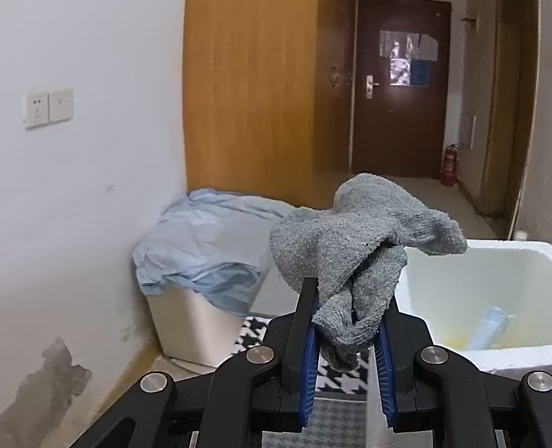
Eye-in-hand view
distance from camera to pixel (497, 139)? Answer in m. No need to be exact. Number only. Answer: 2.4
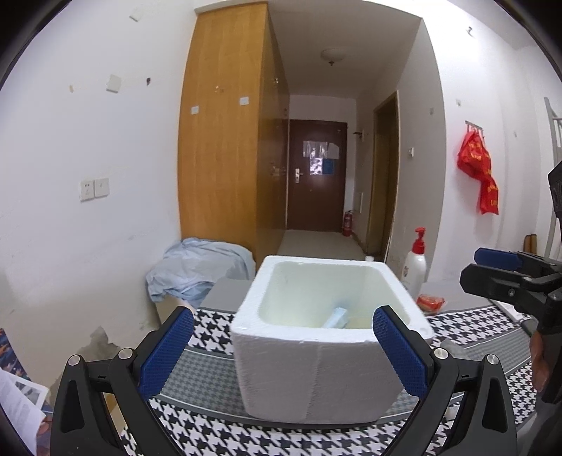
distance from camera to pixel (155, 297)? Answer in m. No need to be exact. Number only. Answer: 1.0
